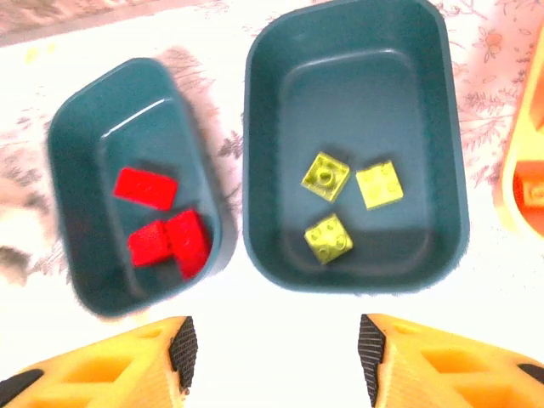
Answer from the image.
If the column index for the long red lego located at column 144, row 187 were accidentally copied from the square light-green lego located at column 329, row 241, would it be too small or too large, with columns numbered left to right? Too large.
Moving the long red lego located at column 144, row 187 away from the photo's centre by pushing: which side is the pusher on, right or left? Right.
